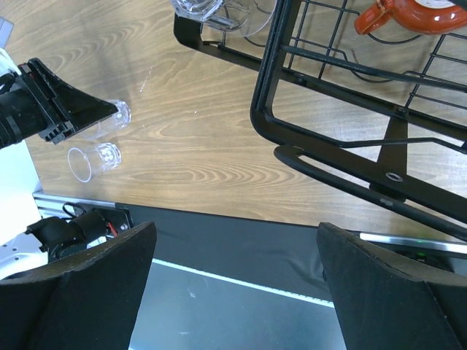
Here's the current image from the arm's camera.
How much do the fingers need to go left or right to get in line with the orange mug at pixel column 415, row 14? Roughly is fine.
13 cm to the right.
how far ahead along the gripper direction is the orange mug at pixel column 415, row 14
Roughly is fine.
14 cm.
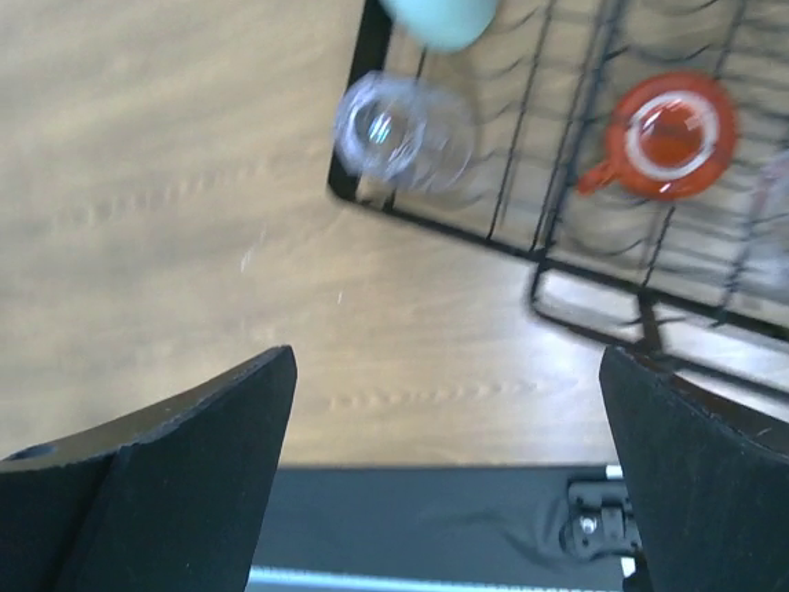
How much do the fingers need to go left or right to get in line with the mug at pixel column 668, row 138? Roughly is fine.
14 cm to the right.
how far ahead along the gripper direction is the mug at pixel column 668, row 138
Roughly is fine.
20 cm.
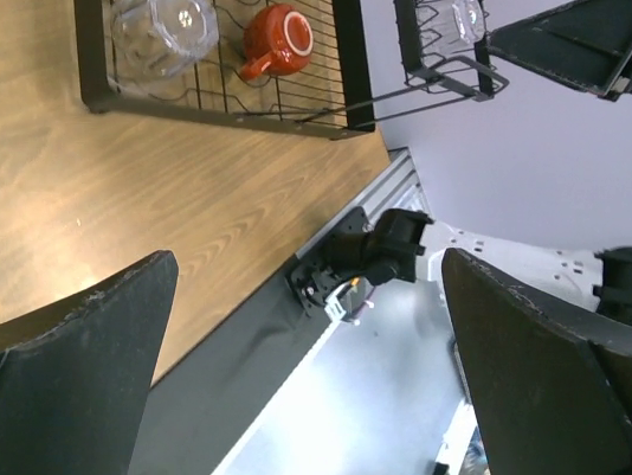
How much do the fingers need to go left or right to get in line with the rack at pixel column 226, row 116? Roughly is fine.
9 cm to the left.
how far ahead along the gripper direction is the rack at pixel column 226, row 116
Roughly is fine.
29 cm.
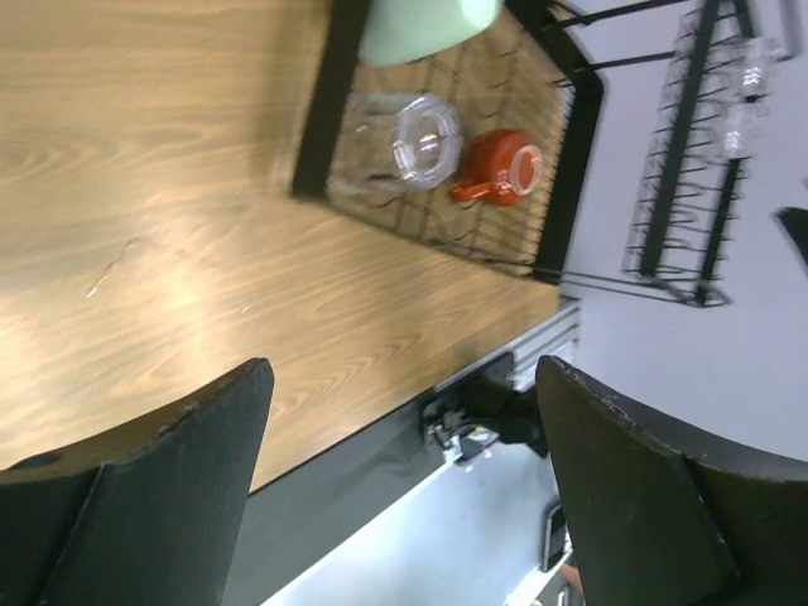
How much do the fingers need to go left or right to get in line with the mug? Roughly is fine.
10 cm to the right.
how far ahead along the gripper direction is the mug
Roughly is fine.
35 cm.
